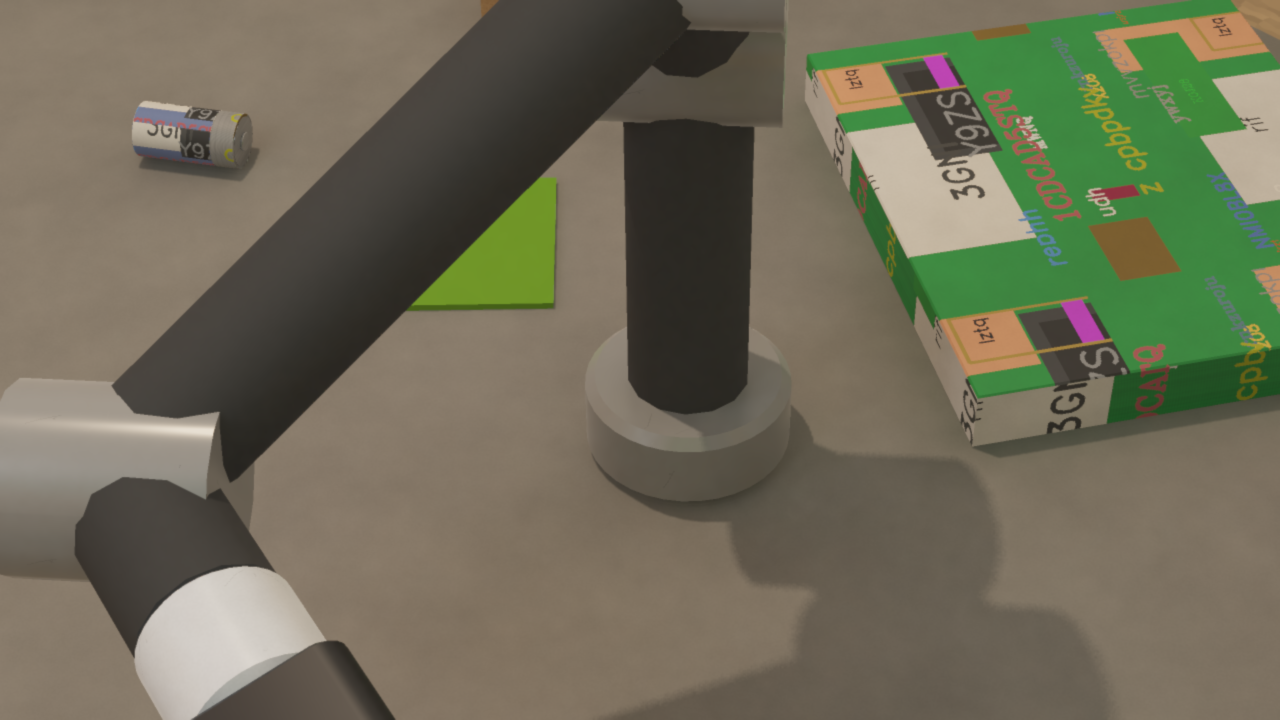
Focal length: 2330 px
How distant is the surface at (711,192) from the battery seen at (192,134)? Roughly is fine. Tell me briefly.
Straight line: 33cm.
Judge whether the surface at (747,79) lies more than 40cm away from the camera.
yes
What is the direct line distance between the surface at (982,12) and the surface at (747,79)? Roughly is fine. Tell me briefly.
Somewhere around 42cm.
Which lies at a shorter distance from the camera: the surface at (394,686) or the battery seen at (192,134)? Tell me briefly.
The surface at (394,686), by the look of it.
